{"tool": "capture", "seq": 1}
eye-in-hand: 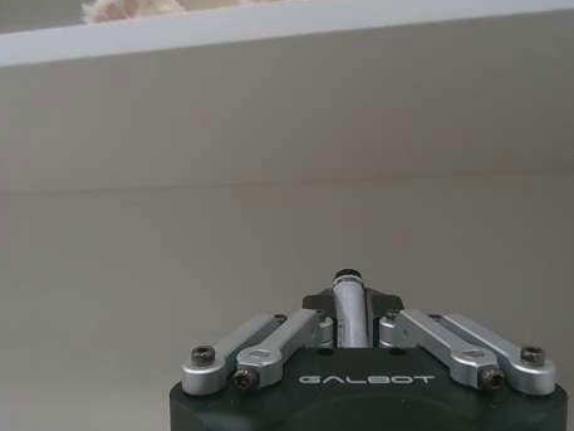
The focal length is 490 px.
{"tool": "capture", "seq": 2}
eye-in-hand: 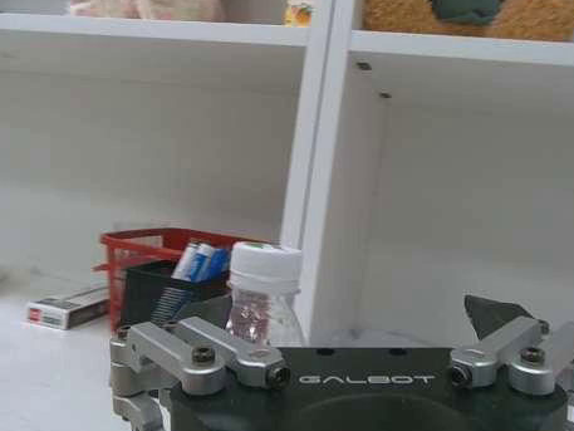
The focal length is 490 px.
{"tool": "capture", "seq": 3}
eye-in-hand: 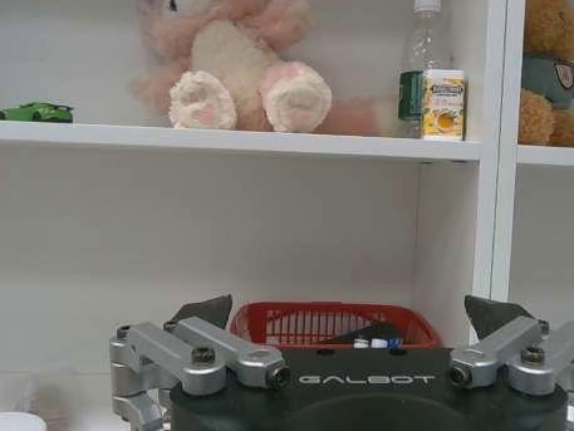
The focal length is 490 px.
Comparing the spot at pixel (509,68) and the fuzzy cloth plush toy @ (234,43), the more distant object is the fuzzy cloth plush toy @ (234,43).
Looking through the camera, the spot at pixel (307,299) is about 73 centimeters away.
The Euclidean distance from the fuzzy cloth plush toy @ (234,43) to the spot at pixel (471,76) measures 28 centimeters.
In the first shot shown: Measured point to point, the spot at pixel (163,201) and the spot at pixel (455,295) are 28 centimeters apart.
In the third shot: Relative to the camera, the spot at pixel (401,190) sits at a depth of 72 centimeters.
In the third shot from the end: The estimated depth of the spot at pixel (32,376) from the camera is 50 centimeters.
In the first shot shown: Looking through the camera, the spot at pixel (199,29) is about 21 centimeters away.
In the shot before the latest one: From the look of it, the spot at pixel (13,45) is 62 centimeters from the camera.
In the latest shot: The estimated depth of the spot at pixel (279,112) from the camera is 51 centimeters.
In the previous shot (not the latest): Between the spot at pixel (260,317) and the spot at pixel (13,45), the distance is 58 centimeters.
